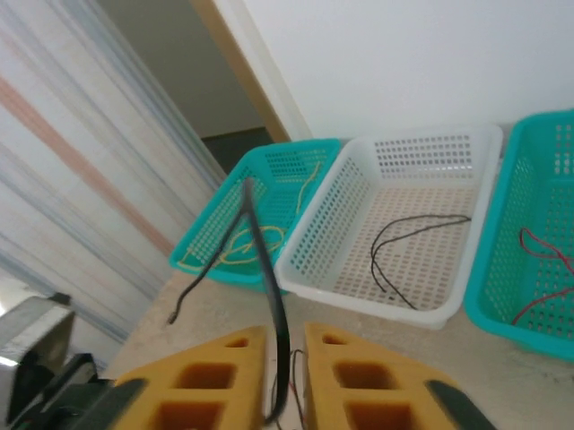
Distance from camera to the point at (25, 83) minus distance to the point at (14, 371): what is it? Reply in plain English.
The additional distance from the camera to the point at (25, 83), beyond the point at (14, 371), is 20.0 inches.
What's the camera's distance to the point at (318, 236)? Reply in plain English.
The depth of the point at (318, 236) is 23.4 inches.
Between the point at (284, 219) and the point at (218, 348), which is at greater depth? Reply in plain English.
Between the point at (284, 219) and the point at (218, 348), the object deeper in the scene is the point at (284, 219).
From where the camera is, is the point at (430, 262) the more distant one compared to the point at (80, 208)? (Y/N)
N
